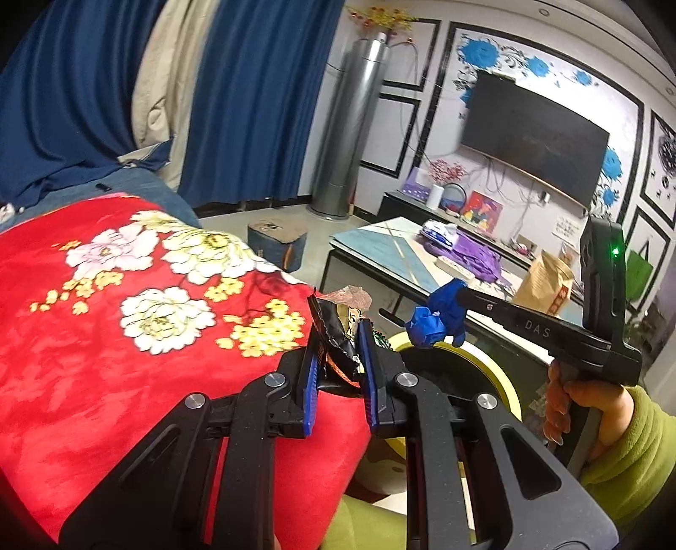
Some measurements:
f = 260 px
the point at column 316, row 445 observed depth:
170 millimetres
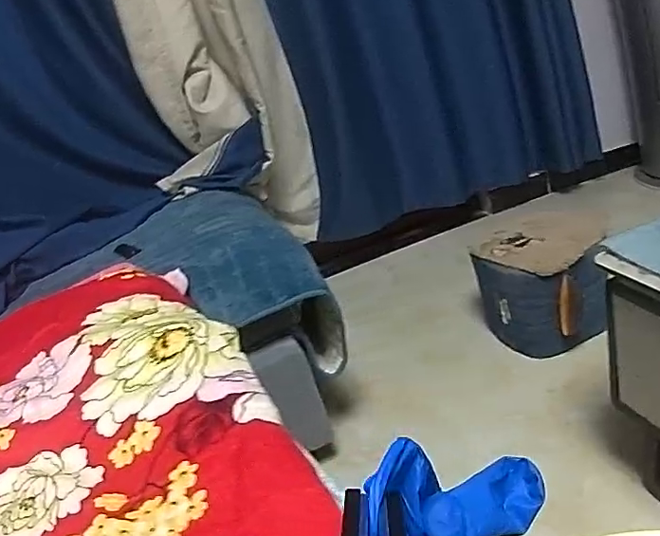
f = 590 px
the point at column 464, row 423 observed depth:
1150 millimetres
